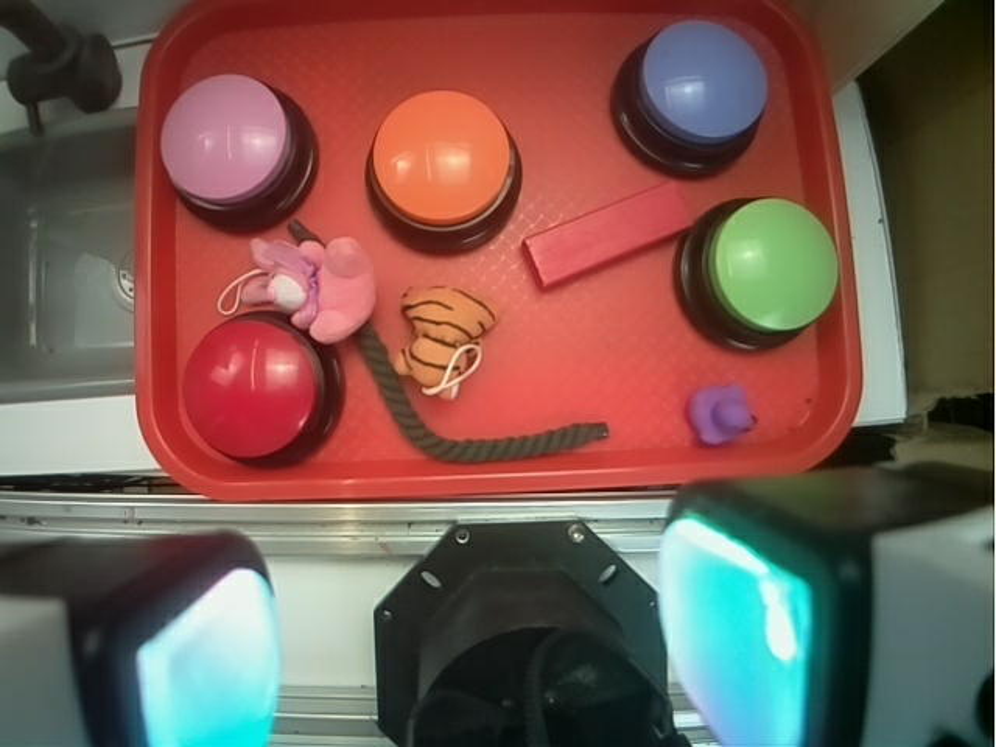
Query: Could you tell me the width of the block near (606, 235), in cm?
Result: 3 cm
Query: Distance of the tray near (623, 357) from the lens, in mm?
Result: 294 mm
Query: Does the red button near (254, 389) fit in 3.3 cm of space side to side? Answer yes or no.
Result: No
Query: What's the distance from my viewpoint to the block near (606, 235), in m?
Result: 0.29 m
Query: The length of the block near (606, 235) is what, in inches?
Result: 4 in
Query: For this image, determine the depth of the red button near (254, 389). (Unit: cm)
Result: 25 cm
